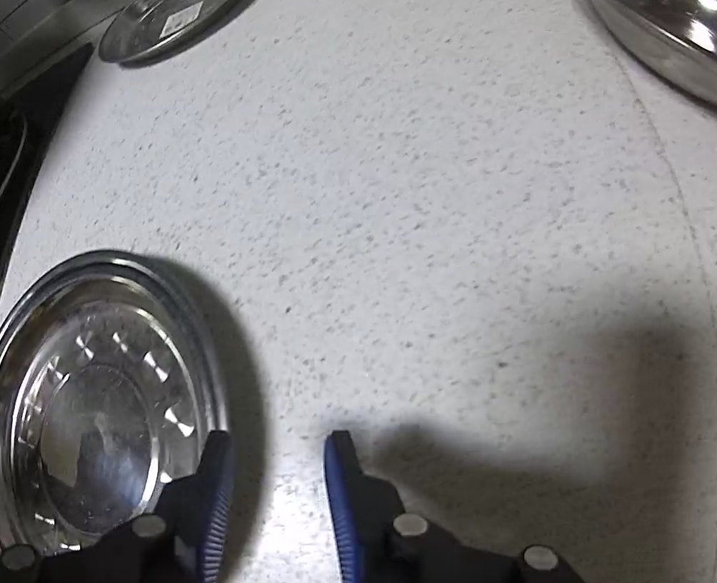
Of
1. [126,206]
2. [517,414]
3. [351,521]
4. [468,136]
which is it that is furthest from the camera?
[126,206]

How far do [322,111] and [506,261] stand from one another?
124 mm

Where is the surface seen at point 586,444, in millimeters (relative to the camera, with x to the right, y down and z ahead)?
(85, 52, 137)

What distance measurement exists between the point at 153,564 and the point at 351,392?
0.356ft

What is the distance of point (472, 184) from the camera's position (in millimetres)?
184

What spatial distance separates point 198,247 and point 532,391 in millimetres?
167

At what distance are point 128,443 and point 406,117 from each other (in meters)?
0.204

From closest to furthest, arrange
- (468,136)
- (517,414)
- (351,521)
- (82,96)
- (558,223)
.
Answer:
(351,521) < (517,414) < (558,223) < (468,136) < (82,96)

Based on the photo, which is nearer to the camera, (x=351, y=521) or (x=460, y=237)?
(x=351, y=521)

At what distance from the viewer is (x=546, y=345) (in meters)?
0.154

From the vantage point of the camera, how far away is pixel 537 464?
13.9cm

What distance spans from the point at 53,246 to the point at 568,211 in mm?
310

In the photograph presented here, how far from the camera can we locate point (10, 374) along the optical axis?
19.2cm

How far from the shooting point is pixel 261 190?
0.696 ft

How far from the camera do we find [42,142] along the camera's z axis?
1.027 ft

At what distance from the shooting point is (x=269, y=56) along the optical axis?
254mm

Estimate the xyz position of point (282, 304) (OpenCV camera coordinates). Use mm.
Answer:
(-32, 5, 186)

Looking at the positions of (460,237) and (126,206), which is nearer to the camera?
(460,237)

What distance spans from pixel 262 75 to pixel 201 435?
0.213 metres

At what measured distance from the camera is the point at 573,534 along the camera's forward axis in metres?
0.127

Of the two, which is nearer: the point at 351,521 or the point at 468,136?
the point at 351,521

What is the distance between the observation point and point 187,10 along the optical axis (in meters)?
0.320

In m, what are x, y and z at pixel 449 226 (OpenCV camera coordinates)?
(0.038, -0.027, 0.180)
